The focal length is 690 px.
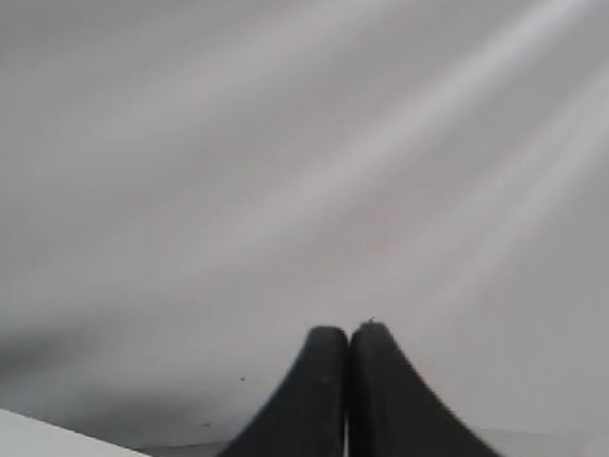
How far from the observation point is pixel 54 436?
2.278 feet

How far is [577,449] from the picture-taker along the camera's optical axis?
32.69 inches

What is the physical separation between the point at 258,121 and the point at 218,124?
0.041 m

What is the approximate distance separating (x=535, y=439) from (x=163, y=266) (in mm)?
486

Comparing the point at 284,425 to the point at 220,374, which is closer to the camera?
the point at 284,425

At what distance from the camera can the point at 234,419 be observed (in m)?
0.835

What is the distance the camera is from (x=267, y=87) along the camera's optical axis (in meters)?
0.697

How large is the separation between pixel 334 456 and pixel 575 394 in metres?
0.818

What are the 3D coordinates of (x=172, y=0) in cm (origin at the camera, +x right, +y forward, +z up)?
(-12.6, 67.3, 21.9)

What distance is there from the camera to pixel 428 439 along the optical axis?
0.259 feet

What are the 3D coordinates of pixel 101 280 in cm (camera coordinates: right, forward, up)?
(-22.2, 78.0, -5.7)

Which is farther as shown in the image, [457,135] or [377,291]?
[377,291]

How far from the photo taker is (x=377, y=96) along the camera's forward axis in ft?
2.279

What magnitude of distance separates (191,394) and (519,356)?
0.386 m

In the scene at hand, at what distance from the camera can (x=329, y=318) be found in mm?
793

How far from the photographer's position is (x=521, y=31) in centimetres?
66.7

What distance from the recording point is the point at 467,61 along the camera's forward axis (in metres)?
0.678

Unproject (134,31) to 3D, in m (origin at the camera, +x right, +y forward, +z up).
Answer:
(-0.166, 0.686, 0.192)

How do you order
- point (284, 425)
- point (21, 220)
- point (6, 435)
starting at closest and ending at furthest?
point (284, 425), point (6, 435), point (21, 220)

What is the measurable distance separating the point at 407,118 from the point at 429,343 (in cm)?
26.9

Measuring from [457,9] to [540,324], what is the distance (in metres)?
0.363

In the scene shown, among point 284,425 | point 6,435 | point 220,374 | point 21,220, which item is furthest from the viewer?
point 220,374

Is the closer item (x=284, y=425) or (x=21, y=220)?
(x=284, y=425)
